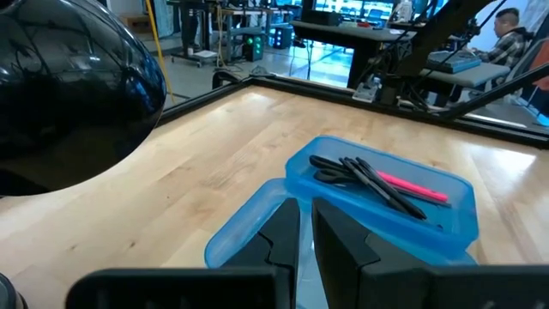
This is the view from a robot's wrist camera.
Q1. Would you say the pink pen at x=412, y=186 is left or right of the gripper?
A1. Right

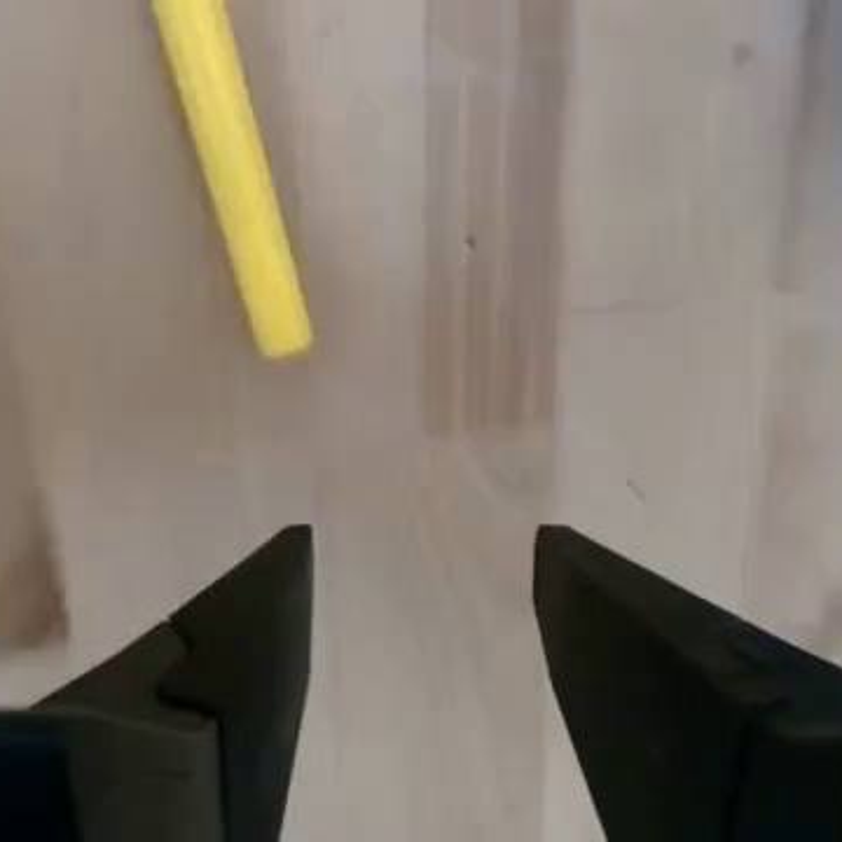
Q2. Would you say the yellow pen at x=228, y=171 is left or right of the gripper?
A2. Left

